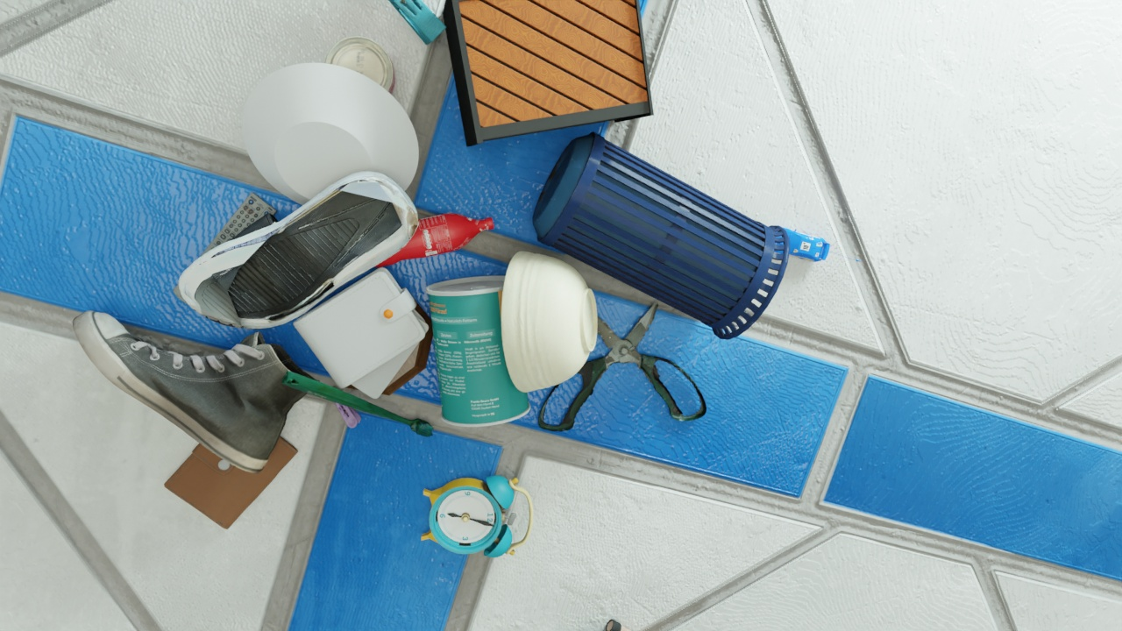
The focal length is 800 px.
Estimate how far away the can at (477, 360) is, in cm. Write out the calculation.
Opposite edges: (465, 277), (486, 426)
Real span across the line of sight ≈ 16.4 cm
Span in the image = √((486 - 465)² + (426 - 277)²) = 150 px
Depth = focal length · real span / span in the image = 800 · 16.4 / 150 = 87.5 cm
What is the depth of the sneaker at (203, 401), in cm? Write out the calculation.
Opposite edges: (79, 314), (273, 448)
Real span across the line of sight ≈ 24.4 cm
Span in the image = √((273 - 79)² + (448 - 314)²) = 236 px
Depth = focal length · real span / span in the image = 800 · 24.4 / 236 = 82.7 cm
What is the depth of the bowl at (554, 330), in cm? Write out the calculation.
Opposite edges: (530, 252), (530, 392)
Real span across the line of sight ≈ 14.8 cm
Span in the image = 392 - 252 = 140 px
Depth = focal length · real span / span in the image = 800 · 14.8 / 140 = 84.6 cm
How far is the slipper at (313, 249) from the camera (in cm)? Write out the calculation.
Opposite edges: (195, 311), (410, 197)
Real span across the line of sight ≈ 24.9 cm
Span in the image = √((410 - 195)² + (311 - 197)²) = 243 px
Depth = focal length · real span / span in the image = 800 · 24.9 / 243 = 82.0 cm
